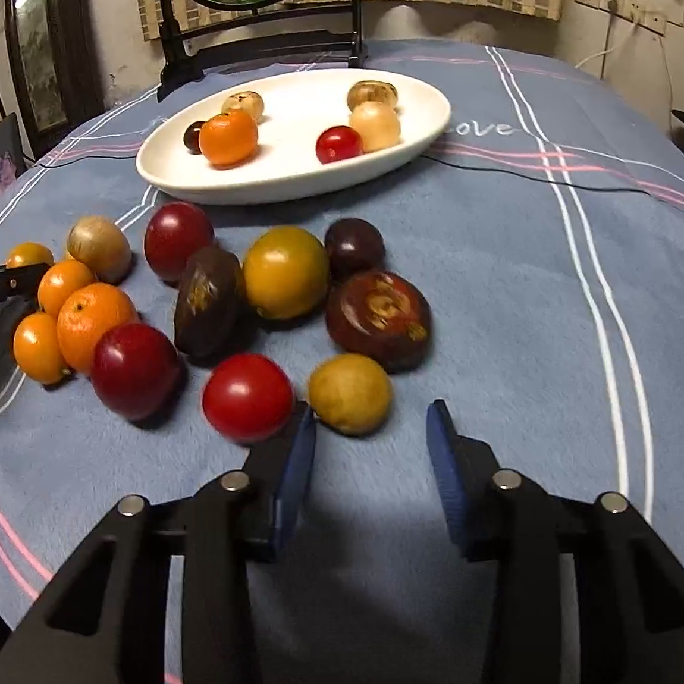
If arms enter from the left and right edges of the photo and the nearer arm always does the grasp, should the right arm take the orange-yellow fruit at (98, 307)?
no
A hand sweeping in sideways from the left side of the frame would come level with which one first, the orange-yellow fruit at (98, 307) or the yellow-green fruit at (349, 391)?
the orange-yellow fruit
